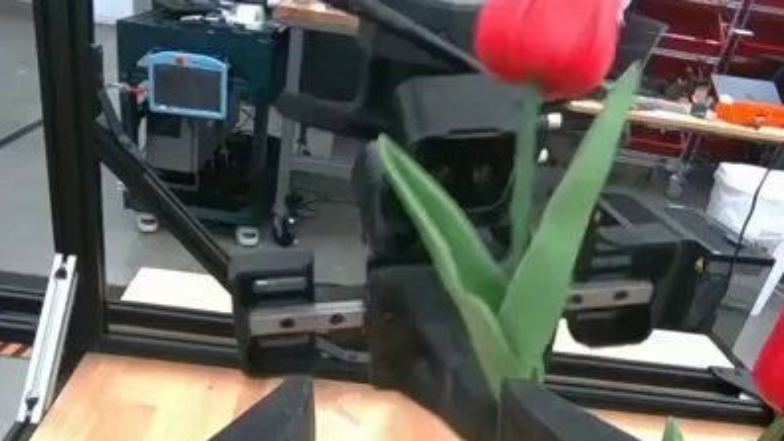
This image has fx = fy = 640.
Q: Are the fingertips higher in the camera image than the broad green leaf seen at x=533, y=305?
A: No.
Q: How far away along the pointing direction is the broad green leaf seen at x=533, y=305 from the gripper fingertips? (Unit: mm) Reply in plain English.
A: The forward distance from the fingertips along the approach axis to the broad green leaf seen at x=533, y=305 is 71 millimeters.
